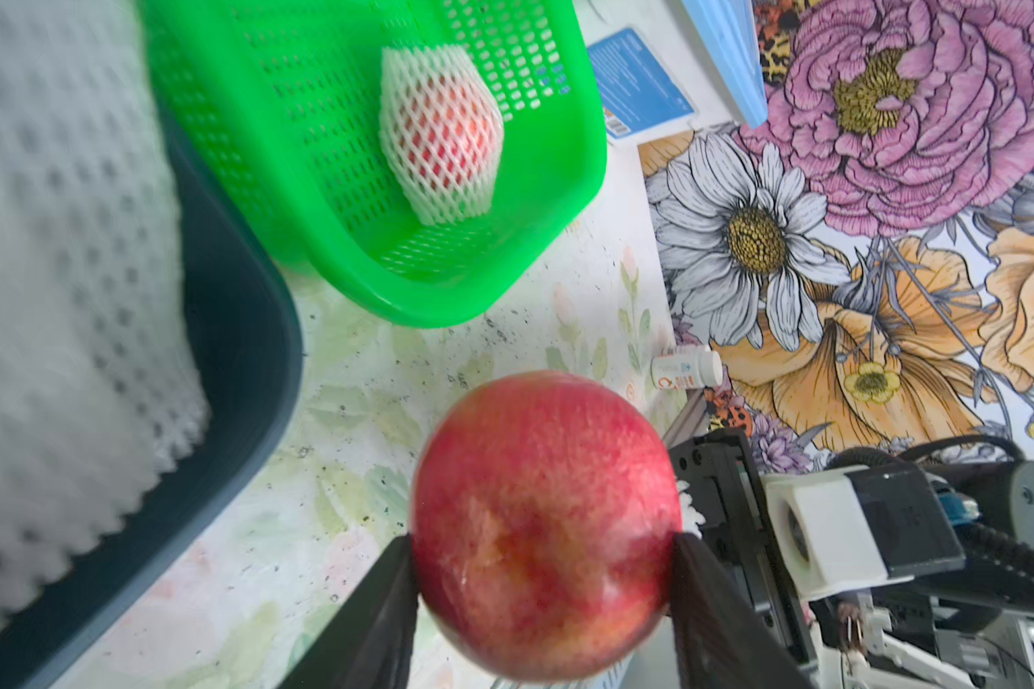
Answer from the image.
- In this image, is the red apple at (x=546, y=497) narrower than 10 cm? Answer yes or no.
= Yes.
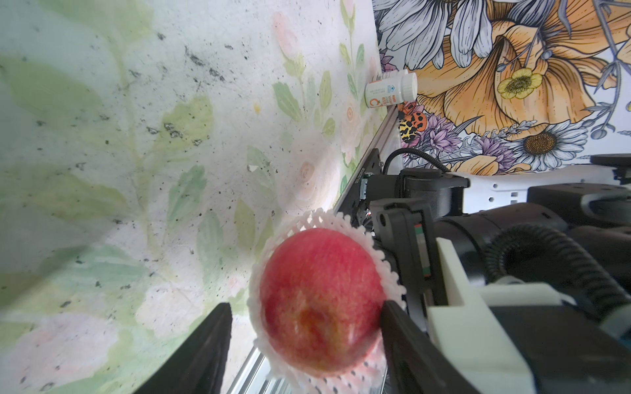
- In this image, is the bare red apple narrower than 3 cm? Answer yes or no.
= No.
